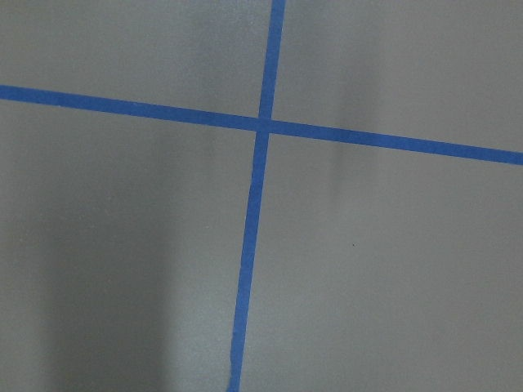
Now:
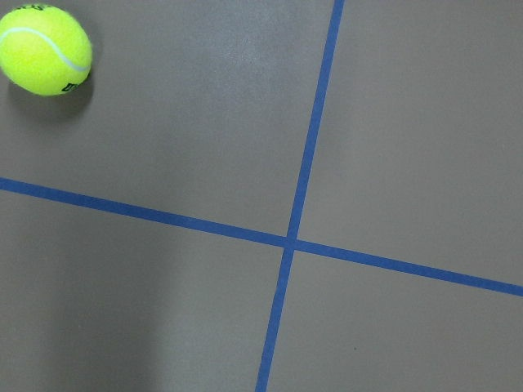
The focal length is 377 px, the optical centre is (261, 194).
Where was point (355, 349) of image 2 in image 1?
[353, 246]
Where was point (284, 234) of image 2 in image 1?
[256, 116]
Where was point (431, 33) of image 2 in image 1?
out of view
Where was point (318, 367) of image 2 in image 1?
[310, 270]
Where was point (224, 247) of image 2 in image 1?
[182, 136]
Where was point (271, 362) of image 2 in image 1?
[253, 267]
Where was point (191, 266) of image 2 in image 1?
[144, 162]
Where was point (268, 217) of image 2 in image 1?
[233, 95]
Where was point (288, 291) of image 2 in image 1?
[267, 183]
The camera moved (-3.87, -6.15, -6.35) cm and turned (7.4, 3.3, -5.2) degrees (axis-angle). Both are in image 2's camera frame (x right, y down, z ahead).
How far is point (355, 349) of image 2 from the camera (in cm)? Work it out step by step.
Same point in image 1: (353, 246)
Lens distortion: small
Corrected for the turn = (353, 246) rotated by (-7.4, -3.3, 5.2) degrees = (325, 303)
Parallax in y = 303 - 349 = -46 px
Pixels from centre = 303 - 194 = 109 px
Depth = (focal length * move down - pixels from centre * move ahead) / parallax = (377 * (-6.15) - 109 * (-6.35)) / (-46) = (-2318.55 - (-692.15)) / (-46) = -1626.4 / (-46) = 35.4 cm
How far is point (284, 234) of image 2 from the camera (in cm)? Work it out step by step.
Same point in image 1: (256, 116)
Lens distortion: small
Corrected for the turn = (256, 116) rotated by (-7.4, -3.3, 5.2) degrees = (239, 164)
Parallax in y = 164 - 234 = -70 px
Pixels from centre = 164 - 194 = -30 px
Depth = (focal length * move down - pixels from centre * move ahead) / parallax = (377 * (-6.15) - (-30) * (-6.35)) / (-70) = (-2318.55 - 190.5) / (-70) = -2509.05 / (-70) = 35.8 cm
